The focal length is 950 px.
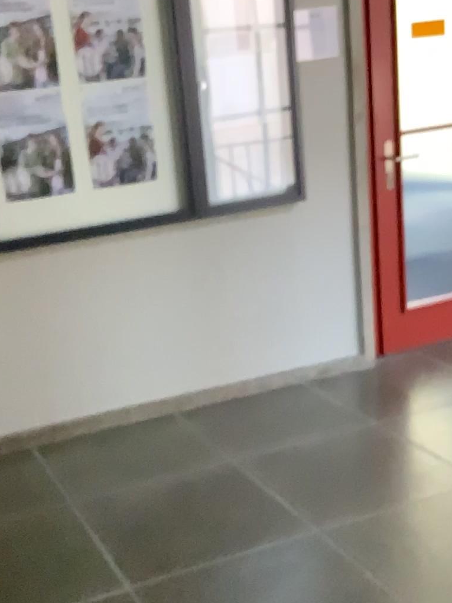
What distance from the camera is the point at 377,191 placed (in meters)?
4.71

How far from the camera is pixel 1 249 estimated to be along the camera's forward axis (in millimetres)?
3971

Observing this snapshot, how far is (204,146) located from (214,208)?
0.28 m

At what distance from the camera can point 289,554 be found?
3047 mm

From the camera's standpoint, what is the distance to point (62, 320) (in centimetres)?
415

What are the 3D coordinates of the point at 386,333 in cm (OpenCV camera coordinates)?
(82, 16, 488)

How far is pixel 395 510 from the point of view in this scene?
3284 millimetres

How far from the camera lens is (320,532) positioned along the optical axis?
10.4ft

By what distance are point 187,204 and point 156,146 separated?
11.2 inches

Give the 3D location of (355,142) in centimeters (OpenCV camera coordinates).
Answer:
(61, -75, 458)

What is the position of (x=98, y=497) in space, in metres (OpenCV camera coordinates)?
(-0.48, 0.74, 3.55)

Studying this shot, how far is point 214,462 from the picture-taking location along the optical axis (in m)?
3.81

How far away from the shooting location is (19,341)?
4.09 meters

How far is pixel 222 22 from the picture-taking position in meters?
4.19
